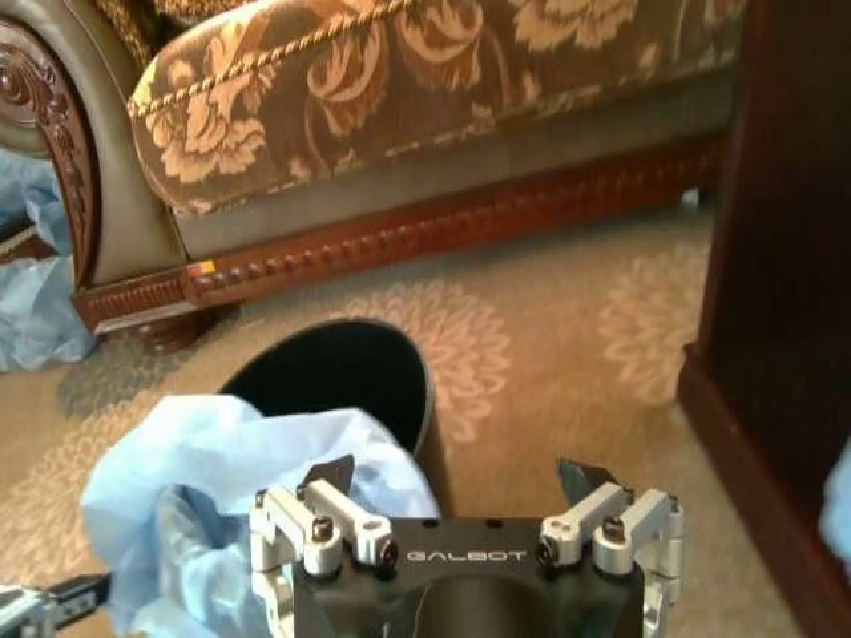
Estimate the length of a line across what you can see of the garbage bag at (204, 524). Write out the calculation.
Physical span ~ 23.9 cm
Opposite edges: (110, 590), (364, 413)
Apparent span = sqrt((364 - 110)**2 + (590 - 413)**2) = 310 px
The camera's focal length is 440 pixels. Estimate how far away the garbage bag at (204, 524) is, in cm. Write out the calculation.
Distance from the camera = focal length * physical span / apparent span = 440 * 23.9 / 310 = 33.9 cm
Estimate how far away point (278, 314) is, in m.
1.02
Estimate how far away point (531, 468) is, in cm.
60.6
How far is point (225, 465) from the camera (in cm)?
30.6
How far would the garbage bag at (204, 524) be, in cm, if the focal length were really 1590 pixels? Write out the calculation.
Distance from the camera = focal length * physical span / apparent span = 1590 * 23.9 / 310 = 122.6 cm
